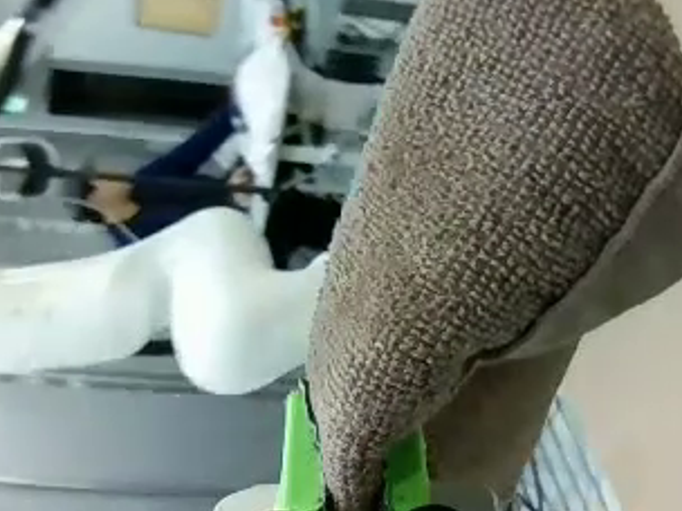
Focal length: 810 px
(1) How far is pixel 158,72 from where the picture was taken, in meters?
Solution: 4.98
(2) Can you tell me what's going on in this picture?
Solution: A gripper with bright green fingers holds a brown woven cloth up close, with a white robot arm and a blurry, cluttered room tilted sideways behind it.
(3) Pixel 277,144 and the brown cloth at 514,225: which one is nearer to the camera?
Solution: brown cloth at 514,225
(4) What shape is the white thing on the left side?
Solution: It is a smooth, rounded, tube-like form with a bulging bend.
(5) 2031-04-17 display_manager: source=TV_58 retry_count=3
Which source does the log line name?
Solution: The log line names TV_58 as the source.
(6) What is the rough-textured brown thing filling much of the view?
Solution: A folded piece of woven cloth
